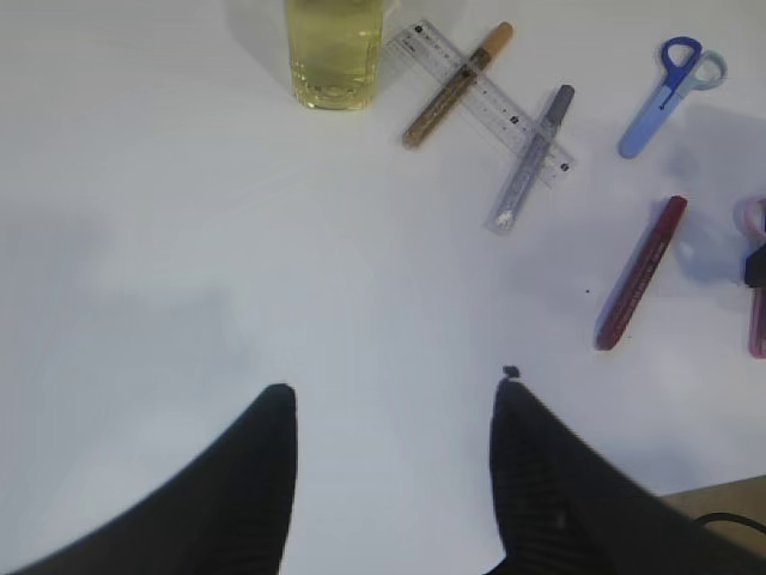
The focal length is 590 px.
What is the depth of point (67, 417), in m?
0.361
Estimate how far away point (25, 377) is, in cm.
36.6
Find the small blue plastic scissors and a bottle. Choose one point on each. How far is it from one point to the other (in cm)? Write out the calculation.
Small blue plastic scissors: at (682, 80), depth ≈ 46.2 cm
Bottle: at (333, 35), depth ≈ 35.5 cm
Difference across the image ≈ 26.3 cm
Depth difference = 46.2 - 35.5 = 10.7 cm
Total distance = √(difference across the image² + depth difference²) = √(26.3² + 10.7²) = 28.4 cm
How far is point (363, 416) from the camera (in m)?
0.377
